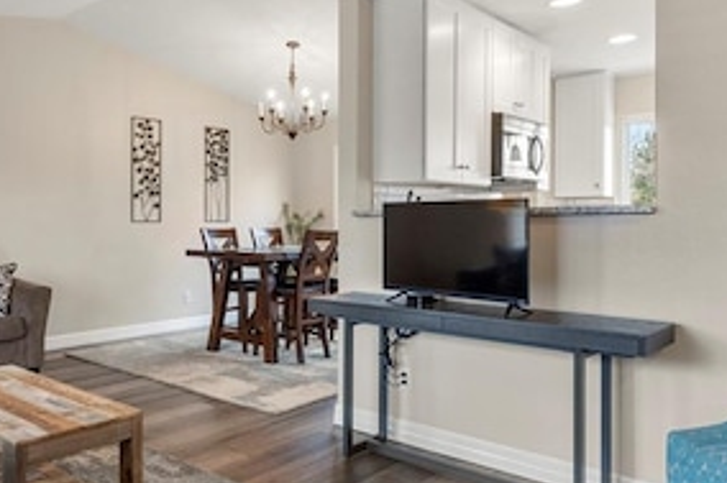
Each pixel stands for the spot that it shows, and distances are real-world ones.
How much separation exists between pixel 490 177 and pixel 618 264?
1443mm

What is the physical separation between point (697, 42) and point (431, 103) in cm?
114

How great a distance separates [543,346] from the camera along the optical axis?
2.62 meters

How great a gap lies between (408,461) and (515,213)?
1.18m

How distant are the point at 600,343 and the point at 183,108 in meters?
4.74

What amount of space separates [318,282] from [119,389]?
191 cm

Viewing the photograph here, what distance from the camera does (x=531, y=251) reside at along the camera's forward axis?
300 cm

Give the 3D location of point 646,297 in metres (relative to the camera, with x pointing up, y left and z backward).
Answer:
(-0.20, -0.96, -2.78)

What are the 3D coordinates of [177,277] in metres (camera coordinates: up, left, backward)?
(-0.35, 1.81, -6.17)

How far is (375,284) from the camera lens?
336 centimetres

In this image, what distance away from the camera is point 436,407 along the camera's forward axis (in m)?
3.22

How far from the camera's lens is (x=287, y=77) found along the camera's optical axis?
20.5ft

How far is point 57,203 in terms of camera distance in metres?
5.07

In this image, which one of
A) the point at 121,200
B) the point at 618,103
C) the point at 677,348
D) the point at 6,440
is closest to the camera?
the point at 6,440

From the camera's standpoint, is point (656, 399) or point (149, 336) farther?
point (149, 336)

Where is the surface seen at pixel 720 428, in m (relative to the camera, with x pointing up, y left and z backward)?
(-0.54, -0.98, -2.29)

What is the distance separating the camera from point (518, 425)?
3037mm

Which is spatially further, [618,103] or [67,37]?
[618,103]

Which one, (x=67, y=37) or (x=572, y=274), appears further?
(x=67, y=37)

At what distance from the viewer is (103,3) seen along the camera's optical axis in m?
4.77

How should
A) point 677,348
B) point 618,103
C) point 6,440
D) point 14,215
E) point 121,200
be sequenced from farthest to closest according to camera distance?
point 618,103, point 121,200, point 14,215, point 677,348, point 6,440

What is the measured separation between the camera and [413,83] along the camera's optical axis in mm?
3442

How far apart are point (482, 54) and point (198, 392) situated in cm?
256
